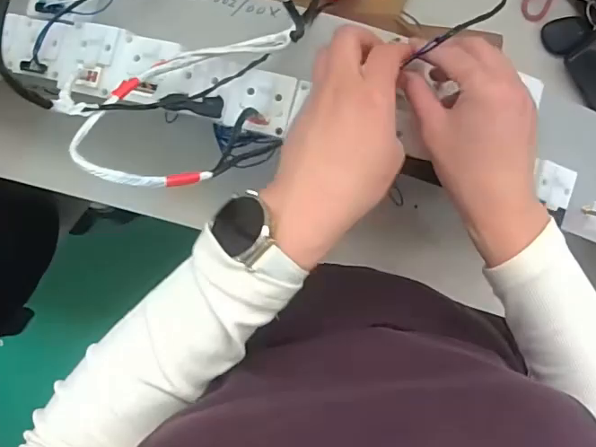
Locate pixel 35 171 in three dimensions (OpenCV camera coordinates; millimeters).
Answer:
(-267, -59, 517)

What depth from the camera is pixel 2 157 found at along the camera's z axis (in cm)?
51.6

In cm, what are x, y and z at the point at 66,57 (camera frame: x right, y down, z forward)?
(-17.8, -13.4, 39.1)

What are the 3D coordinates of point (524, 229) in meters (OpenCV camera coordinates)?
(0.142, 0.001, 0.326)

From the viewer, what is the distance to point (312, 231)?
309mm

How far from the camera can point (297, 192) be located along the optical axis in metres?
0.310

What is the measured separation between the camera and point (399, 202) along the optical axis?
501 mm

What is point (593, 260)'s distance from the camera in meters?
0.485

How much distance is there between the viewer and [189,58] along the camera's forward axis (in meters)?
0.365

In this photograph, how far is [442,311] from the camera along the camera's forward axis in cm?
44.8

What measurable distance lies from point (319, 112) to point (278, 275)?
97 mm

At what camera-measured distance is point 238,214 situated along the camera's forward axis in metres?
0.309

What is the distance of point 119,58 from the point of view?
39.0cm
